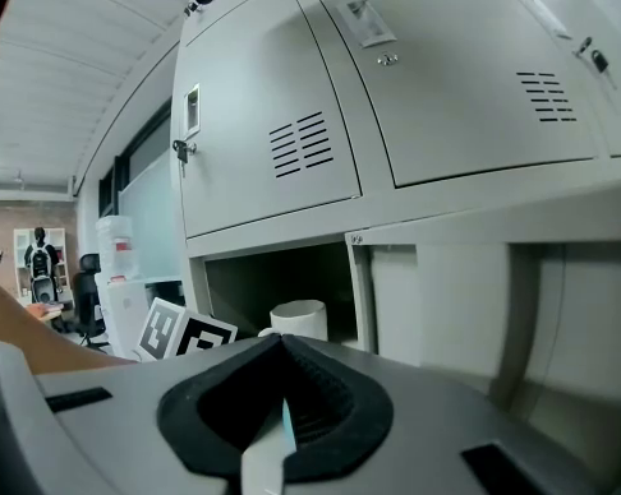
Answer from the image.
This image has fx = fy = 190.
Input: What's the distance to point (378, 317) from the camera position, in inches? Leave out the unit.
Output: 7.0
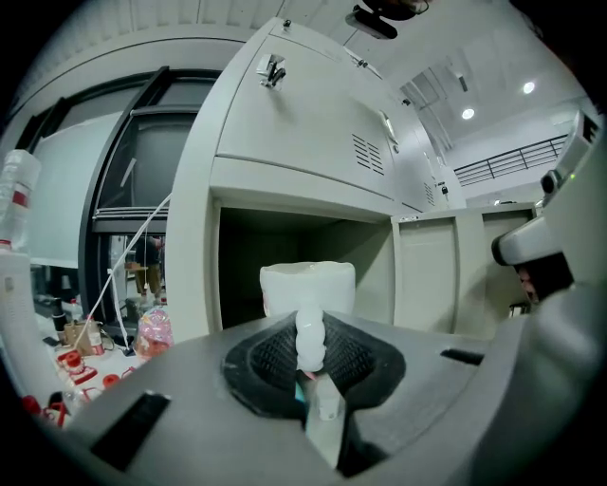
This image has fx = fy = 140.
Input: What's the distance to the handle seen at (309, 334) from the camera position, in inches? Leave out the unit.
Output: 3.8
